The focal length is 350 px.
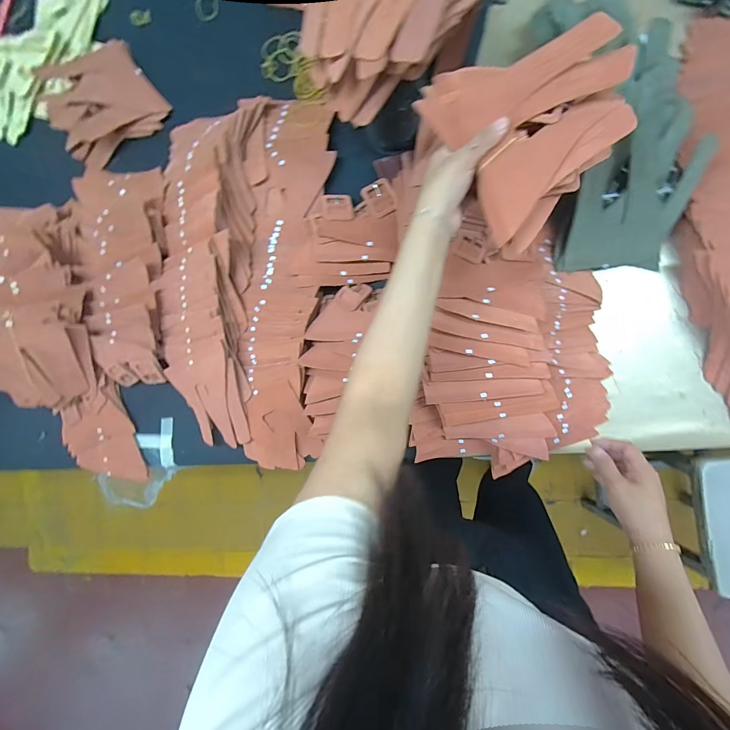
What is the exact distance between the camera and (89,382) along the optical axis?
2.067 feet

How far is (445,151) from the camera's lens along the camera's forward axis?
0.38m

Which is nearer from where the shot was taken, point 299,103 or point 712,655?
point 712,655

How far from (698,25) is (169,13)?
0.84m

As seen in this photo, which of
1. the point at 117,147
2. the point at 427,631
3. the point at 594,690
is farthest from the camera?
the point at 117,147

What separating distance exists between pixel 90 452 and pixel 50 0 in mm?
840

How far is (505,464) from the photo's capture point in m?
0.55

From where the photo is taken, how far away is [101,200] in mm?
598

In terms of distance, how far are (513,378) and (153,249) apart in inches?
23.99

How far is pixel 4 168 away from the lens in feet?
2.21

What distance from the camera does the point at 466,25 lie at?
1.297 ft

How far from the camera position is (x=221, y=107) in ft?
2.09

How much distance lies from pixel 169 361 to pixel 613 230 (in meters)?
0.72

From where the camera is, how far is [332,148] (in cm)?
55.8

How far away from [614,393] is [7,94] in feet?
3.99

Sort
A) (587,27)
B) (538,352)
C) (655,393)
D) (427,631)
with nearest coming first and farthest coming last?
(427,631), (587,27), (538,352), (655,393)

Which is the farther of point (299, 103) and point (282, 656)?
point (299, 103)

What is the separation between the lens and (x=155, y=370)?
0.60m

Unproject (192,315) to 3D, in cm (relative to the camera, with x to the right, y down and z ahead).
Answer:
(-28.1, -8.1, 56.6)

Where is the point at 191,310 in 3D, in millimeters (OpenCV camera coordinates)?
(-282, -89, 566)

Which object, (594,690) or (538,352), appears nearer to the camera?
(594,690)

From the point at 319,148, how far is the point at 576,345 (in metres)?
0.51

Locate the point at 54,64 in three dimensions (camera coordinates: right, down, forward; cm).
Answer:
(-54.6, -52.9, 61.1)
